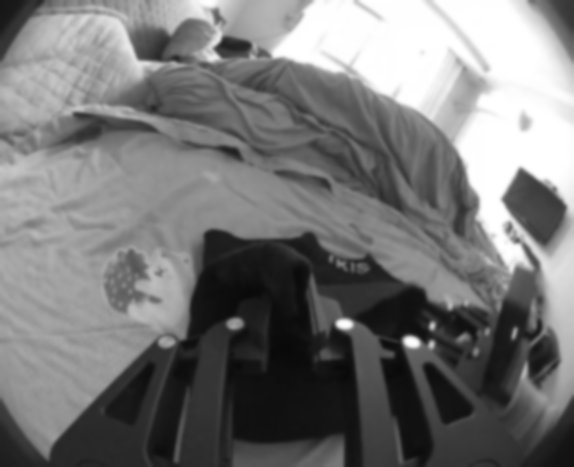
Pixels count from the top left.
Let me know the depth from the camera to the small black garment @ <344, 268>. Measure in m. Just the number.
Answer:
0.324
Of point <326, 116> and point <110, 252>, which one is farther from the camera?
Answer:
point <326, 116>
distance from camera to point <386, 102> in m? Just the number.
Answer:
0.526
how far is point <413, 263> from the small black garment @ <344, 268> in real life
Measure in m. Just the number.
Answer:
0.281
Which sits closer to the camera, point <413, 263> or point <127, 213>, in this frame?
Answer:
point <127, 213>
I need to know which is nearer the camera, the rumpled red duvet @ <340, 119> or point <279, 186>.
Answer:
point <279, 186>
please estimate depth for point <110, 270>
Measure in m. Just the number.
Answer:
0.155
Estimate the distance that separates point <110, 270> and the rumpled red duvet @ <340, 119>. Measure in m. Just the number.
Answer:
0.591
